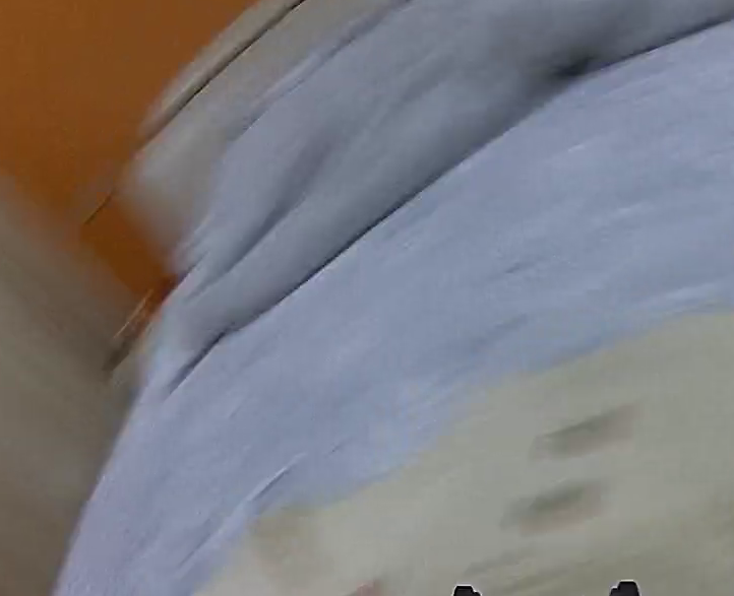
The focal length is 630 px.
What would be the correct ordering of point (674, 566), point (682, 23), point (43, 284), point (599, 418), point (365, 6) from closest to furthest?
point (674, 566) → point (599, 418) → point (682, 23) → point (365, 6) → point (43, 284)

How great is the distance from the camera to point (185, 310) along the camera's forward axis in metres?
0.91

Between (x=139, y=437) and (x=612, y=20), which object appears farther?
(x=139, y=437)

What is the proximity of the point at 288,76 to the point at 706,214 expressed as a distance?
120.9 cm

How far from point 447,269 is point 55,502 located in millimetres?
1413

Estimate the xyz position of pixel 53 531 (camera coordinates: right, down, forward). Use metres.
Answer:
(-0.839, 0.518, 1.404)

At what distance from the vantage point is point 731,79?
0.46 metres

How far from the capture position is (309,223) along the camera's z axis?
0.81 metres

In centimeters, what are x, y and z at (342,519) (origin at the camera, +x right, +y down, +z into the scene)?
(-1.7, 12.2, 34.0)

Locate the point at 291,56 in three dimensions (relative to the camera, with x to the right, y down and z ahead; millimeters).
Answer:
(-216, -605, 1496)

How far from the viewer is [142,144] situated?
1719mm

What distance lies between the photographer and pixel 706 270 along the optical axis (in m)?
0.28

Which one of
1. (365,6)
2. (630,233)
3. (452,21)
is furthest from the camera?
(365,6)

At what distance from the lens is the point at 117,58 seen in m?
1.76

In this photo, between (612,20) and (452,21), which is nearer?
(612,20)

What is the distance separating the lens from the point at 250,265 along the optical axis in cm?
85.3

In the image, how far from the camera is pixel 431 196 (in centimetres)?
72.1

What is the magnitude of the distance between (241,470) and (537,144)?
41.8 centimetres

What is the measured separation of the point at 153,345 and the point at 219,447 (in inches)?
17.68

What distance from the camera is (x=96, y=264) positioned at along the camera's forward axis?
209.3 centimetres

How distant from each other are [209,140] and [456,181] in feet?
3.47

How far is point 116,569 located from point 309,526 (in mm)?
327

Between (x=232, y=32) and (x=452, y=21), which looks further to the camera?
(x=232, y=32)
